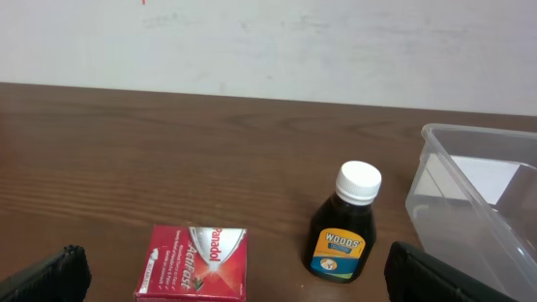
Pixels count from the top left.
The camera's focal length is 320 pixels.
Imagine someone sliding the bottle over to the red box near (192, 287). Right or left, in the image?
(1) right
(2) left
(2)
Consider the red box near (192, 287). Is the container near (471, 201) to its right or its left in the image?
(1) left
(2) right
(2)
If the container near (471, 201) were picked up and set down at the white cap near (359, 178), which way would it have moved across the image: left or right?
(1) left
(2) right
(1)
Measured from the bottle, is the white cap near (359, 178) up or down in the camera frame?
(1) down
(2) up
(2)
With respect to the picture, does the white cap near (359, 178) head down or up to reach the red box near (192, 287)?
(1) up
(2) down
(2)
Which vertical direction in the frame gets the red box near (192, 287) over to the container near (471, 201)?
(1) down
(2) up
(2)
